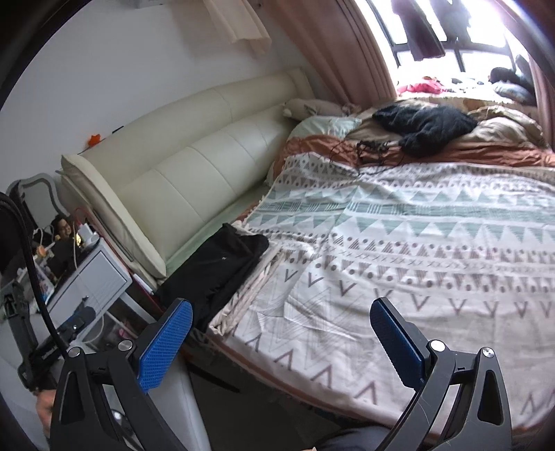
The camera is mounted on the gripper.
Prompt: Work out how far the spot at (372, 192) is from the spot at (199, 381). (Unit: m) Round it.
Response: 1.14 m

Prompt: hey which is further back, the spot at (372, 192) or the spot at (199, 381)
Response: the spot at (199, 381)

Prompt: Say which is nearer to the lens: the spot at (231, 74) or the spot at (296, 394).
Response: the spot at (296, 394)

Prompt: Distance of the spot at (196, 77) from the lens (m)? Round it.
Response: 0.95 m

